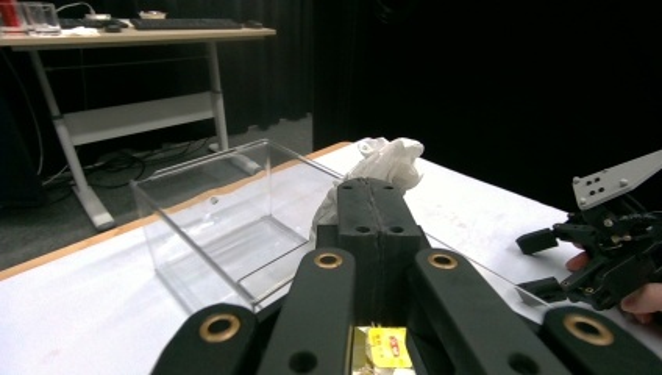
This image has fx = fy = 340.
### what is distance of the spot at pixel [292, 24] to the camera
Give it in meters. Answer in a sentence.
The spot at pixel [292, 24] appears at a camera distance of 2.203 meters.

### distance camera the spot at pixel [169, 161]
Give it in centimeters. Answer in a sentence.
In this image, the depth of the spot at pixel [169, 161] is roughly 189.9 centimeters.

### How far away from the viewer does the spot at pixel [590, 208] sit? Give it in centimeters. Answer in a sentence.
In camera coordinates, the spot at pixel [590, 208] has a depth of 30.5 centimeters.

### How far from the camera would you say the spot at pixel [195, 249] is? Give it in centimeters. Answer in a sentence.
The distance between the lens and the spot at pixel [195, 249] is 23.2 centimeters.

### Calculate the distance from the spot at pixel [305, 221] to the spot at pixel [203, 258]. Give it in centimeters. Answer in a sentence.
The 3D distance between the spot at pixel [305, 221] and the spot at pixel [203, 258] comes to 17.9 centimeters.

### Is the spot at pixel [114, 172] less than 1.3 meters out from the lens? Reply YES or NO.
NO.

